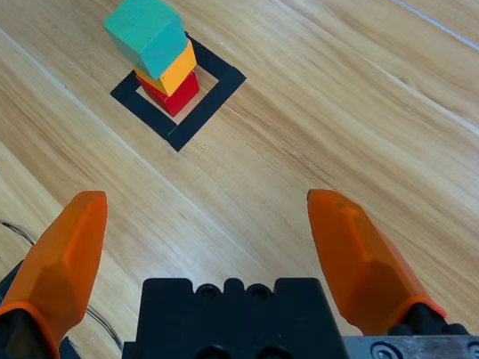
Considering only the image's vertical axis, the way the green cube seen at [145, 28] lies from the red cube seen at [173, 103] is up.
Given the location of the green cube seen at [145, 28], the move that brings the yellow cube seen at [171, 79] there in camera terms is 1 centimeter to the left, 2 centimeters up and 5 centimeters back.
